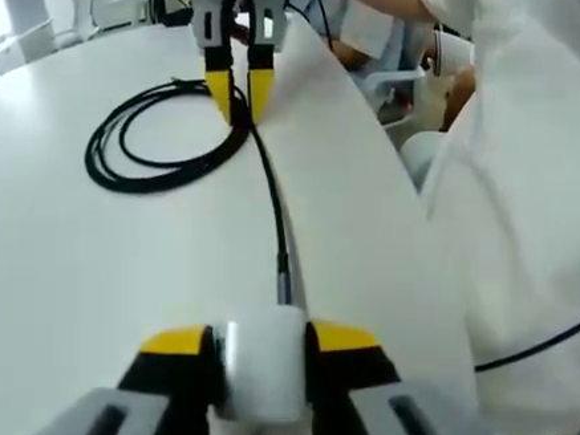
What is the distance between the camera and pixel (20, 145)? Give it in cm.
About 21.4 cm.
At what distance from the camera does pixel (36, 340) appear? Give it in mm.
Its depth is about 104 mm.
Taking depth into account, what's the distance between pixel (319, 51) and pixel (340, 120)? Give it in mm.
Around 189 mm, point to point.
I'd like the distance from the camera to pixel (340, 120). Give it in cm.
24.4 cm.
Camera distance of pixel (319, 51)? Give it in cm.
That's 35.6 cm.
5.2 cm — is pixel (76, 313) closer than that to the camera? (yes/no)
no
